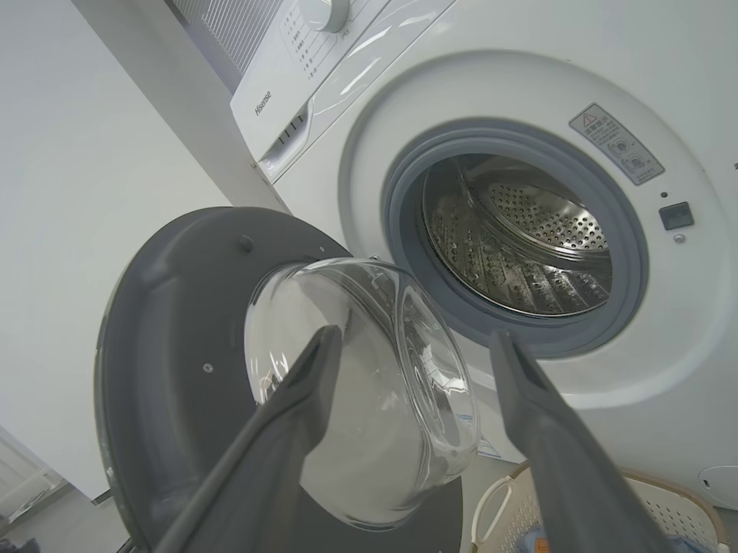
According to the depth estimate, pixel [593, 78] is 26.5 centimeters from the camera.
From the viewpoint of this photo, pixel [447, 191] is 68.6 centimeters away.
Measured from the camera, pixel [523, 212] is 72.5 centimeters away.
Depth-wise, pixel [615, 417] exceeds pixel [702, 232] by 16.6 centimeters.
